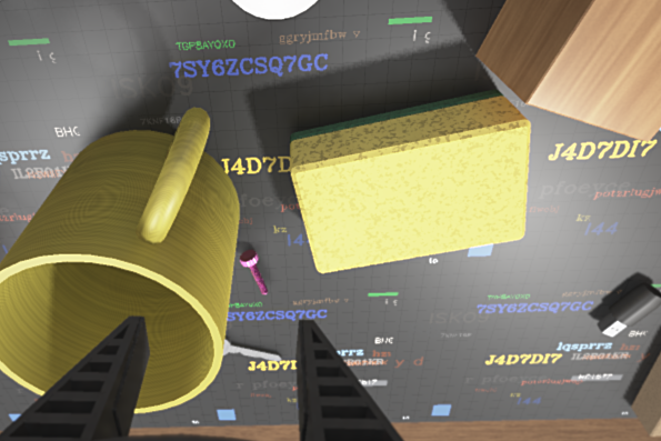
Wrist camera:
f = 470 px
The left/right displacement of the plug relative to the tool tip is 21.1cm to the right.
Measured from the camera, the bolt is 24.6cm away.
The distance separating the key from the fingertips is 18.4cm.
Seen from the wrist camera, the bolt is offset from the fingertips by 0.2cm to the right.
The axial distance from the jaws to the plug is 10.1cm.
Ignoring sideways offset, the mug is ahead of the fingertips along the gripper's pointing direction by 4.1cm.
The arm's lateral step to align the jaws with the sponge at [413, 181] is 7.0cm to the right.
